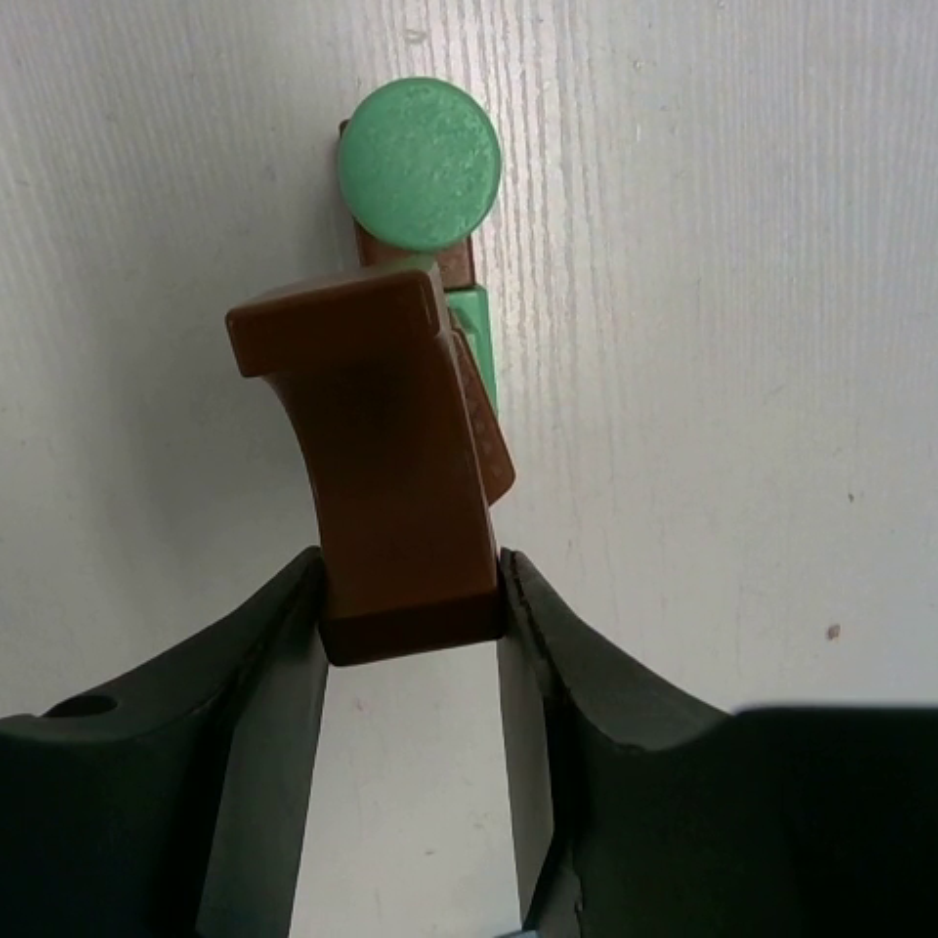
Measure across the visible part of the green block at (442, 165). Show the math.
Actual size ≈ 2.9 cm
Edges: (339, 165), (501, 165)
Size in the image = 501 − 339 = 162 px
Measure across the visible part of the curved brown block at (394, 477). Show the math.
Actual size ≈ 6.2 cm
Edges: (333, 277), (446, 645)
Size in the image = √((446 − 333)² + (645 − 277)²) = 385 px
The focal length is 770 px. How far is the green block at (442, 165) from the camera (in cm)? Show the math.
Distance from the camera = focal length × actual size / size in the image = 770 × 2.9 / 162 = 13.8 cm
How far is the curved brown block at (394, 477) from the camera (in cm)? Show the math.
Distance from the camera = focal length × actual size / size in the image = 770 × 6.2 / 385 = 12.4 cm
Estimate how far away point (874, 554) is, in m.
0.279
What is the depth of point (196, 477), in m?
0.243
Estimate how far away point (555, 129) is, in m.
0.218
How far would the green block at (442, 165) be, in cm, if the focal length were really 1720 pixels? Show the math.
Distance from the camera = focal length × actual size / size in the image = 1720 × 2.9 / 162 = 30.8 cm
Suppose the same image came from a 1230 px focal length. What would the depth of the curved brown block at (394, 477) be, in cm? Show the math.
Distance from the camera = focal length × actual size / size in the image = 1230 × 6.2 / 385 = 19.8 cm
